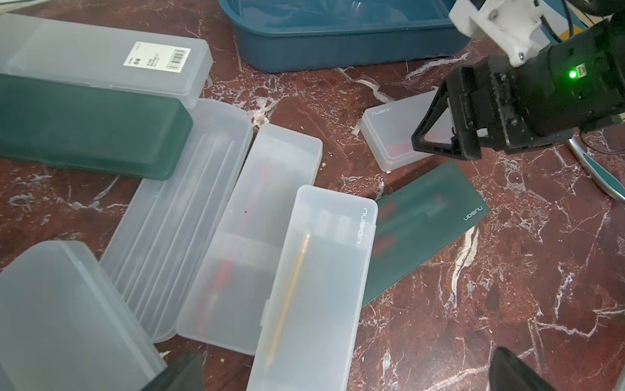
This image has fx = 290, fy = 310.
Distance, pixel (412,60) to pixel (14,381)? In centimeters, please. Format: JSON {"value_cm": 49.2}
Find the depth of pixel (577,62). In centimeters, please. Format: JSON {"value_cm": 16.9}
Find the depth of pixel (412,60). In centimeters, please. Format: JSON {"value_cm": 40.5}
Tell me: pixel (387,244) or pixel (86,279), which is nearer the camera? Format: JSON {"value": "pixel (86,279)"}
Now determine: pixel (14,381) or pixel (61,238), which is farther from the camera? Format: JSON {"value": "pixel (61,238)"}
